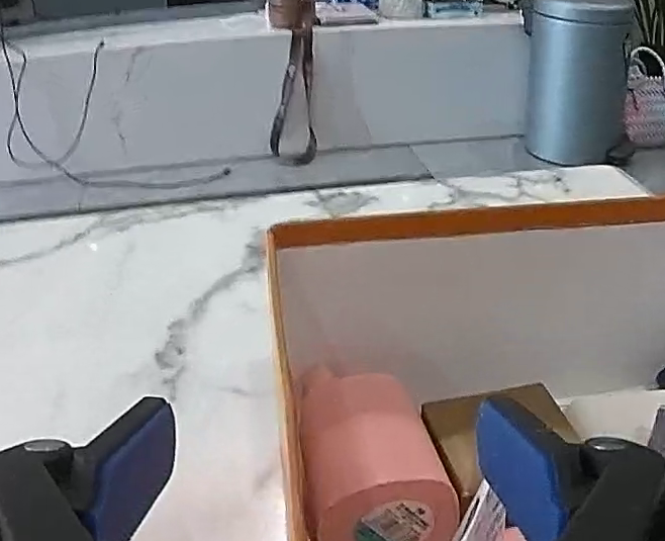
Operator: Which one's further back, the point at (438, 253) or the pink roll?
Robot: the point at (438, 253)
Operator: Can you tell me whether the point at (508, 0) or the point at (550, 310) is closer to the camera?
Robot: the point at (550, 310)
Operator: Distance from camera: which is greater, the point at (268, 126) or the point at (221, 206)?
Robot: the point at (268, 126)
